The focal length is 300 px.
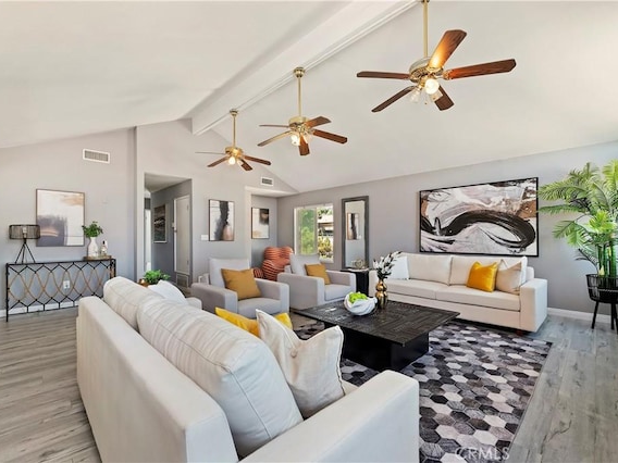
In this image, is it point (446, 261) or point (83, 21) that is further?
point (446, 261)

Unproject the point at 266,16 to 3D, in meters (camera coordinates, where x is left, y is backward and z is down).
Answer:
(0.38, -2.63, -1.88)

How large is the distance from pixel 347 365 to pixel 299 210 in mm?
5819

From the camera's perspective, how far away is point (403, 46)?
327cm

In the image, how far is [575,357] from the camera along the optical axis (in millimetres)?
2939

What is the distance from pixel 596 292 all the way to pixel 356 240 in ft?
12.9

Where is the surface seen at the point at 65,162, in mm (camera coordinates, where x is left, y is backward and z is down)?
(3922, -4732, -1113)

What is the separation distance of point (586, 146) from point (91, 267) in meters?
7.66

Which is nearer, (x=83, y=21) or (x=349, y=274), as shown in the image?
(x=83, y=21)

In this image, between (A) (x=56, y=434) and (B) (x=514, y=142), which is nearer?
(A) (x=56, y=434)

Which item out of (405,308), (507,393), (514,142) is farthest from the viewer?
(514,142)

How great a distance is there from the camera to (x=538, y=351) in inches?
121

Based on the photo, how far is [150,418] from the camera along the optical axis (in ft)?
2.78

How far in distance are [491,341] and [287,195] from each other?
602cm

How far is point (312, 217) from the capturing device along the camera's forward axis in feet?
25.8

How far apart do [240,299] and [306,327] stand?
34.8 inches

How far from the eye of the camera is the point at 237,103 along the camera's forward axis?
449cm

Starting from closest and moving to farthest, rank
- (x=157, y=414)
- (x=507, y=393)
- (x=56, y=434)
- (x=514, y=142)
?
(x=157, y=414), (x=56, y=434), (x=507, y=393), (x=514, y=142)

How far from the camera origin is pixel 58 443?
1689 millimetres

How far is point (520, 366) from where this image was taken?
2.74 metres

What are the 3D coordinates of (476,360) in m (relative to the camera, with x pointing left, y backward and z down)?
(-1.55, -2.86, 1.20)

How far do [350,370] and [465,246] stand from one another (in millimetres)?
3537

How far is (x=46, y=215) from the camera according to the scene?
4.57 meters
